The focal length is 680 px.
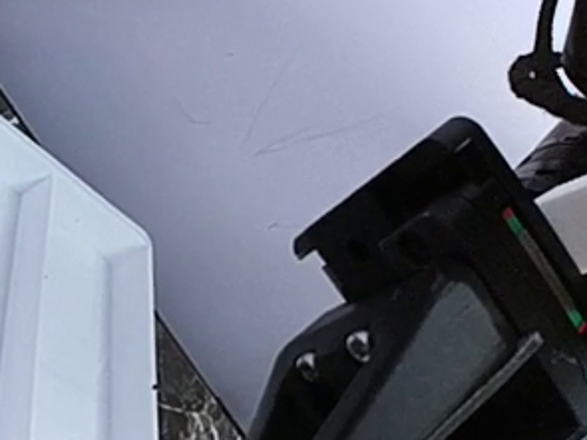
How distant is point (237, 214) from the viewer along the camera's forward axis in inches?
24.01

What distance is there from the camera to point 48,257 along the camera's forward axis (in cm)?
45.1

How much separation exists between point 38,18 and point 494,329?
53.9 cm

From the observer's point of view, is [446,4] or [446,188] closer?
[446,188]

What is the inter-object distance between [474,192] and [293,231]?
481mm

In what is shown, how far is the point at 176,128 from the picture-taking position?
0.584 m

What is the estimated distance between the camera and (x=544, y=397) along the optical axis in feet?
0.404

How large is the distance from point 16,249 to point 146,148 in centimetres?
19.5

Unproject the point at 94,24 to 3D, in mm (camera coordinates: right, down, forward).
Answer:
(-165, -170, 553)

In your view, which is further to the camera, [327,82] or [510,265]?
[327,82]

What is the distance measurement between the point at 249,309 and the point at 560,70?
496 millimetres

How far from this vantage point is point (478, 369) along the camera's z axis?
117 mm

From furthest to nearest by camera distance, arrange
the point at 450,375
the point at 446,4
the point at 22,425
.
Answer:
the point at 446,4, the point at 22,425, the point at 450,375

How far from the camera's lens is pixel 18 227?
434 millimetres

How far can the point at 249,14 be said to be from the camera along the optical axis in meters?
0.546

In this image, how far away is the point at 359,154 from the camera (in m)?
0.583

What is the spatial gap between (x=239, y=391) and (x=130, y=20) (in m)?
0.374

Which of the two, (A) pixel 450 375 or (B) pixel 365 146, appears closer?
(A) pixel 450 375

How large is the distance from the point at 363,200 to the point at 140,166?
47.8cm

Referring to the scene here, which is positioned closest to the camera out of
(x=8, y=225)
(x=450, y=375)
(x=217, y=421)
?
(x=450, y=375)

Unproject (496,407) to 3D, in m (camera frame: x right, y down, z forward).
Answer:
(0.041, 0.035, 0.127)

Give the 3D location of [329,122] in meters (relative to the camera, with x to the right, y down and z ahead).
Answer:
(0.031, -0.082, 0.574)

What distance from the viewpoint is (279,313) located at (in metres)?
0.643
